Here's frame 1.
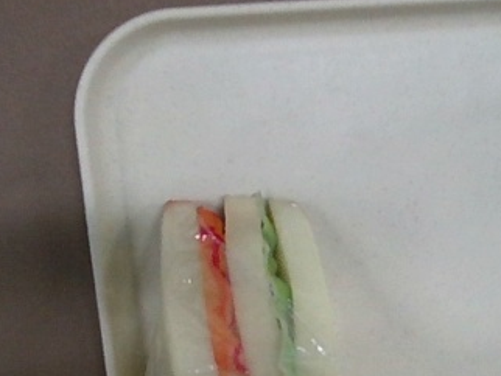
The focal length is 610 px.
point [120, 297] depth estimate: 21.2 cm
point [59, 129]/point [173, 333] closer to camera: Point [173, 333]
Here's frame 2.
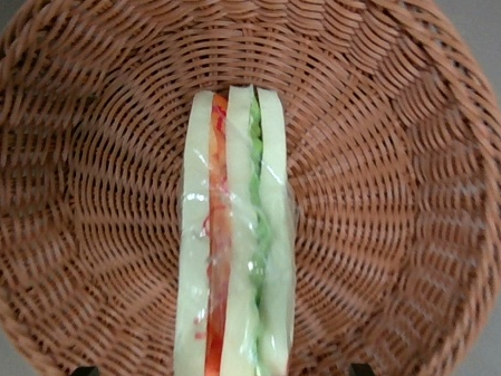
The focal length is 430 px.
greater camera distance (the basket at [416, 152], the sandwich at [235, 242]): The basket
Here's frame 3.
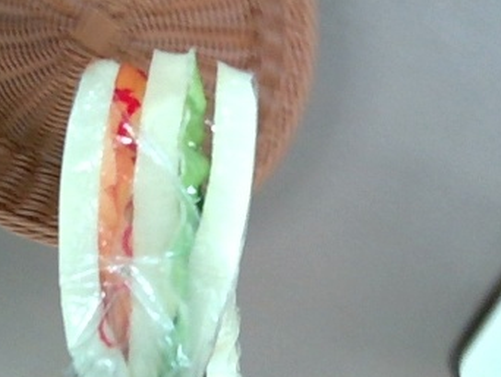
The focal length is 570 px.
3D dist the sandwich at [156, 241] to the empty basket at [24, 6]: 31.9 cm
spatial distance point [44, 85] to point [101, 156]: 29.0 cm
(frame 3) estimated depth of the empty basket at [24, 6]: 38.3 cm
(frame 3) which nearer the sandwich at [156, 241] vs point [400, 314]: The sandwich at [156, 241]
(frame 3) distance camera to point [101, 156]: 13.9 cm
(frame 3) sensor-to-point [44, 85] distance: 39.9 cm
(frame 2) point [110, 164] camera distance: 26.9 cm
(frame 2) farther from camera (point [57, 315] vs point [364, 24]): Point [57, 315]
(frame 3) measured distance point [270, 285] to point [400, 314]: 10.5 cm
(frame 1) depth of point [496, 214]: 21.0 cm
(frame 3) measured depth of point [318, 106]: 40.9 cm
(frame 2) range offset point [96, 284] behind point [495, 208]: 8.9 cm
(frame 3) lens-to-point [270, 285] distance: 45.9 cm
